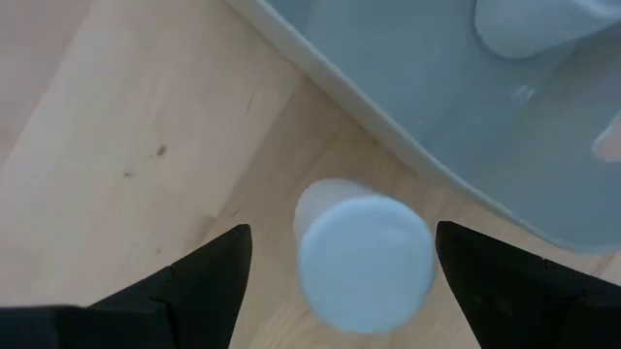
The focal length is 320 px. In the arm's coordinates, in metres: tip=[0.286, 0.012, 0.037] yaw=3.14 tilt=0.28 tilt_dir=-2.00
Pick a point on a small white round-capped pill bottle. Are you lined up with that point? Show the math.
Small white round-capped pill bottle: at (364, 257)
Where the gripper would land: (342, 232)
Error right in the picture: about -0.001 m
Error up in the picture: about 0.002 m
Picture right, in the arm's axes = (cos(yaw), sin(yaw)) = (cos(3.14), sin(3.14)) = (-1.000, 0.002)
Picture up, in the arm's axes = (-sin(yaw), cos(yaw)) = (-0.002, -1.000)
Move = error right * picture right + error up * picture up = -0.001 * (-1.000, 0.002) + 0.002 * (-0.002, -1.000) = (0.001, -0.002) m
New position = tip + move = (0.286, 0.012) + (0.001, -0.002) = (0.287, 0.010) m
Distance to move = sqrt(0.001^2 + (-0.002)^2) = 0.002 m
Lined up (within 0.02 m)? 0.002 < 0.02, so yes
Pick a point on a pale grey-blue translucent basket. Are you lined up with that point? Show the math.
Pale grey-blue translucent basket: at (389, 115)
Where the gripper would land: (342, 232)
Error right in the picture: about 0.030 m
Error up in the picture: about 0.044 m
Picture right, in the arm's axes = (cos(yaw), sin(yaw)) = (cos(3.14), sin(3.14)) = (-1.000, 0.002)
Picture up, in the arm's axes = (-sin(yaw), cos(yaw)) = (-0.002, -1.000)
Move = error right * picture right + error up * picture up = 0.030 * (-1.000, 0.002) + 0.044 * (-0.002, -1.000) = (-0.030, -0.044) m
New position = tip + move = (0.286, 0.012) + (-0.030, -0.044) = (0.256, -0.032) m
Distance to move = sqrt((-0.030)^2 + (-0.044)^2) = 0.053 m
Lined up (within 0.02 m)? 0.053 >= 0.02, so no
